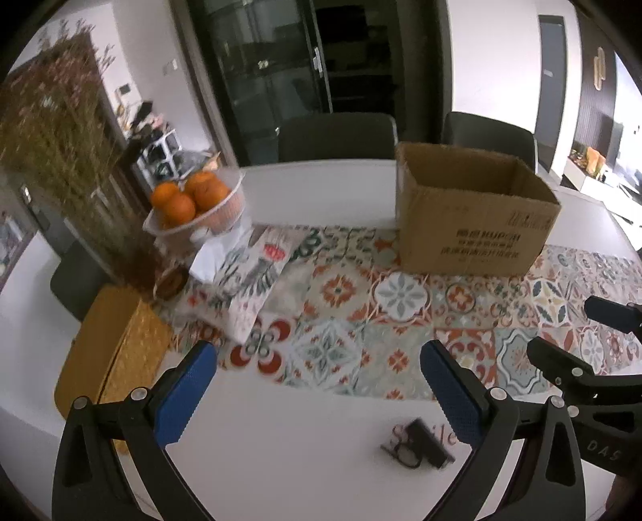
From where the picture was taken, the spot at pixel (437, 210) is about 25.9 cm away.
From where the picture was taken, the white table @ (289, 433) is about 24.4 cm away.
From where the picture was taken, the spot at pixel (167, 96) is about 118.2 cm away.
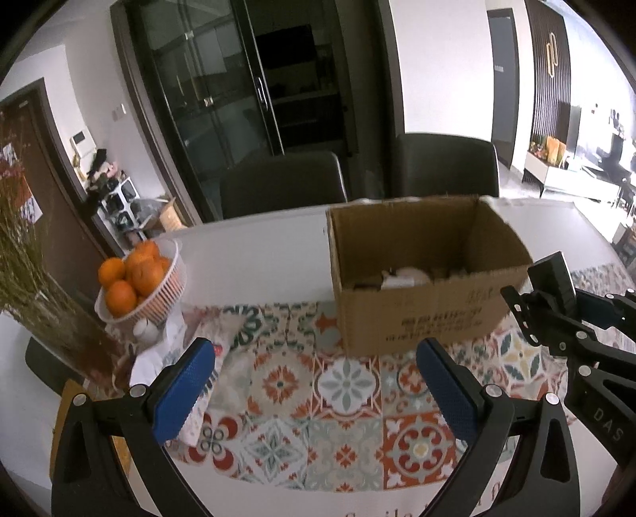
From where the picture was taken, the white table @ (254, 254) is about 52.3 cm away.
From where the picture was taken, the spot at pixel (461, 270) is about 35.8 cm away.
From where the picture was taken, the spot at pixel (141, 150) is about 120.9 cm away.
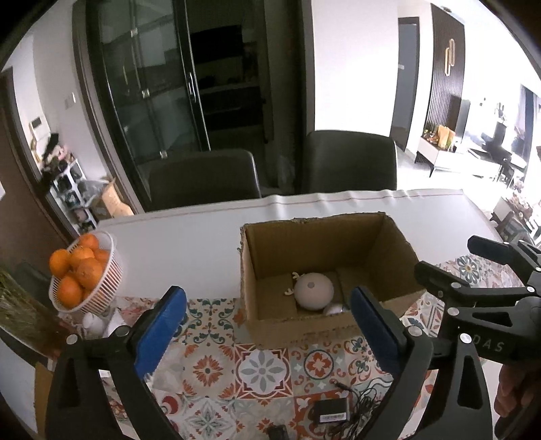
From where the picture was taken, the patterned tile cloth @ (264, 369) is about 28.4 cm away.
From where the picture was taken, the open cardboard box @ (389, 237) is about 29.5 cm away.
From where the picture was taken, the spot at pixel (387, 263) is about 30.7 cm away.
